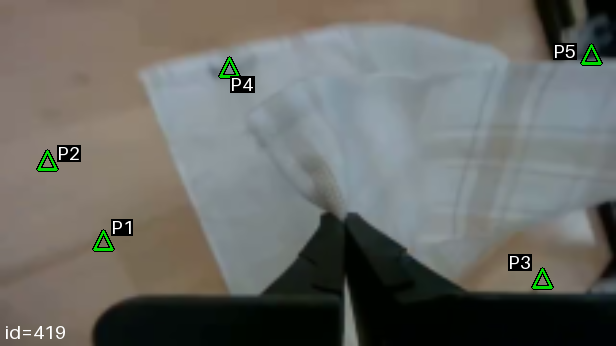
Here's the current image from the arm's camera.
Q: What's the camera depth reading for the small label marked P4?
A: 29.7 cm.
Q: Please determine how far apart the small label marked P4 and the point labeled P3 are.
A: 57.5 cm.
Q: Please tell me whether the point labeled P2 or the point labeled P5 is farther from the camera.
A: The point labeled P5.
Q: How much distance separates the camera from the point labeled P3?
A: 50.9 cm.
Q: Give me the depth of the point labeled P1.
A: 24.4 cm.
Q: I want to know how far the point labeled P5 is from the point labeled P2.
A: 78.6 cm.
